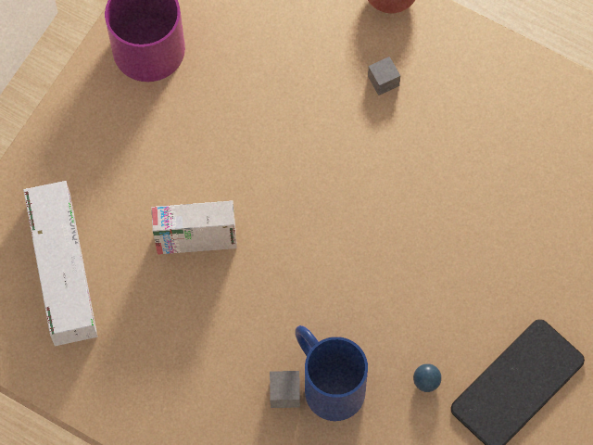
Looking at the picture, what's the actual width of the ball seen at (427, 377), in feet?
0.1 feet
Give your best guess for how wide the block seen at (384, 75) is. Report lengths in feet.
0.1 feet
how far is the ball seen at (427, 377) from the block seen at (384, 75) in real life
Options: 2.3 feet | 0.6 feet | 1.2 feet
1.2 feet
longest dimension the box seen at (60, 263)
Options: 0.1 feet | 0.3 feet | 0.2 feet | 0.6 feet
0.6 feet
